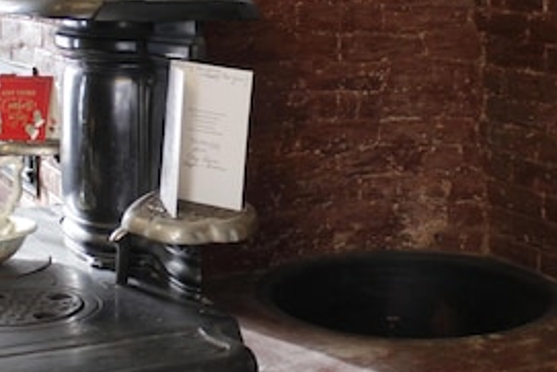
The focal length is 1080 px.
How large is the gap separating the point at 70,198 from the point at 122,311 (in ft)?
1.30

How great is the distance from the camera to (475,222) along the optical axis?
260 centimetres

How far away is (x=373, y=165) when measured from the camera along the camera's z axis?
250 cm

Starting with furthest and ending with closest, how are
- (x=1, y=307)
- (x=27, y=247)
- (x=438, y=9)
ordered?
(x=438, y=9), (x=27, y=247), (x=1, y=307)

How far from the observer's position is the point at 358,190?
2.50 meters

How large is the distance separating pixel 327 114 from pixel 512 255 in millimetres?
549

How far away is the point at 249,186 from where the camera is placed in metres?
2.37

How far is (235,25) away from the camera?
228 centimetres

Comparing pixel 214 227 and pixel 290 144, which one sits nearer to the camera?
pixel 214 227

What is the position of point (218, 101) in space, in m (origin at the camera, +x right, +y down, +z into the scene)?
(-0.10, -0.14, 1.73)

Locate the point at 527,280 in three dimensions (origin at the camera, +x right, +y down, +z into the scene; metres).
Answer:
(0.55, 0.21, 2.38)

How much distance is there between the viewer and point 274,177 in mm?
2389

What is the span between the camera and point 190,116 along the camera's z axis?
1.75 meters

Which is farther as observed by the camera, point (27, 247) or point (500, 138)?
point (500, 138)

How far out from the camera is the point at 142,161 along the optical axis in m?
1.93

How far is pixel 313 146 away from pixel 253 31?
0.98ft

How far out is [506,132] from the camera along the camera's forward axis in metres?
2.49

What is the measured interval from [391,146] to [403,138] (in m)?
0.04

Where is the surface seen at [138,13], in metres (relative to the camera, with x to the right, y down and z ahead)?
(-0.23, -0.28, 1.75)

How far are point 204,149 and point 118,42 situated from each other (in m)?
0.31

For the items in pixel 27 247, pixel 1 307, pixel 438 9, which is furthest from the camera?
pixel 438 9

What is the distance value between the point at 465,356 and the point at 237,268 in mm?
645

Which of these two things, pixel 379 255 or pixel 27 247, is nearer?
pixel 27 247
